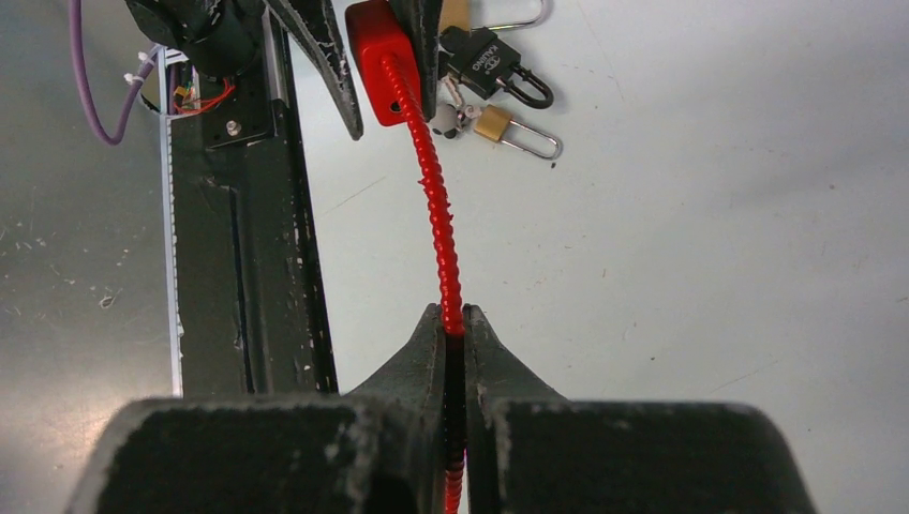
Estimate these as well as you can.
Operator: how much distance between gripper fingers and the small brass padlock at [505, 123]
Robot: 31 centimeters
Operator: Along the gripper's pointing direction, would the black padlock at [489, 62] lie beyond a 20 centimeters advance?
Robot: Yes
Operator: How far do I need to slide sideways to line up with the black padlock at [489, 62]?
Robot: Right: 3 centimeters
